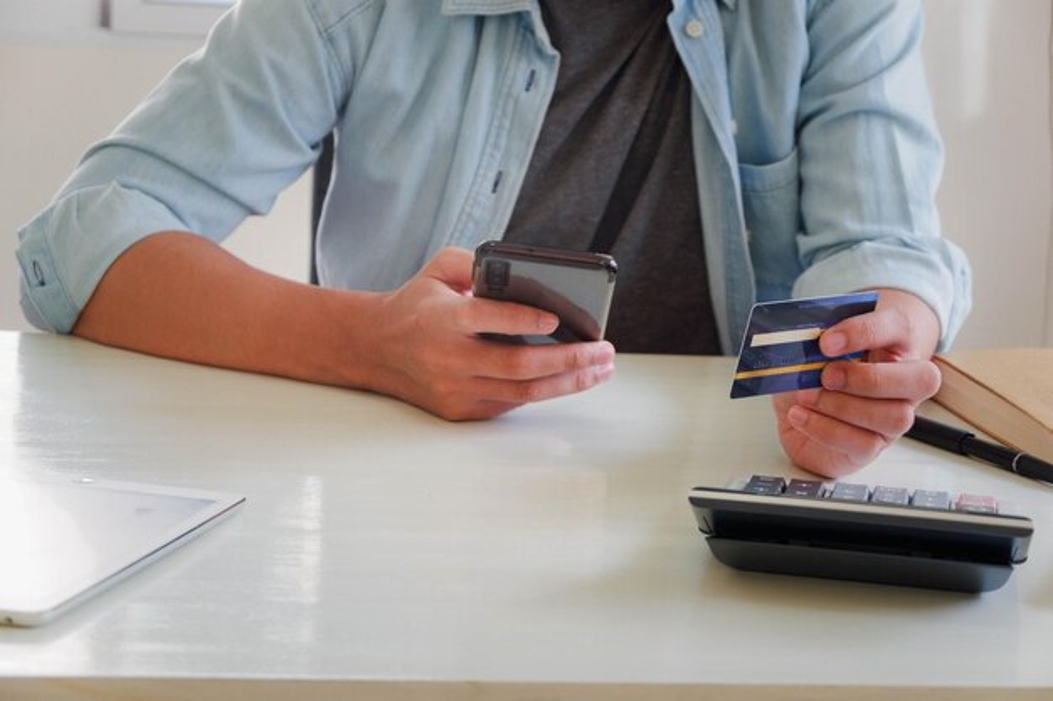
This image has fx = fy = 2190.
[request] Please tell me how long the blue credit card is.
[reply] approx. 3.6 inches
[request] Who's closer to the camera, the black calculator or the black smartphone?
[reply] the black calculator
